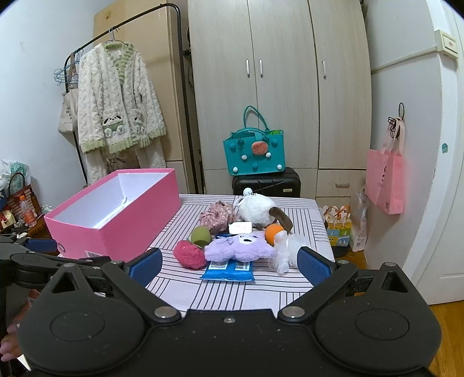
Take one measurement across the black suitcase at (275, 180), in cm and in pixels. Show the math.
Real span ≈ 35.3 cm
Edge pixels: (232, 179), (300, 182)
Apparent span = sqrt((300 - 232)^2 + (182 - 179)^2) = 68 px
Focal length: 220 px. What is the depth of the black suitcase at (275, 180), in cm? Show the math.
Depth = focal length * real span / apparent span = 220 * 35.3 / 68 = 114.2 cm
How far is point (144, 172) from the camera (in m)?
0.548
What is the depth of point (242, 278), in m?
0.313
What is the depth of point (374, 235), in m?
1.027
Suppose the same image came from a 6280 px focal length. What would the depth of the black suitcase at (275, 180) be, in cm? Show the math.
Depth = focal length * real span / apparent span = 6280 * 35.3 / 68 = 3260.1 cm
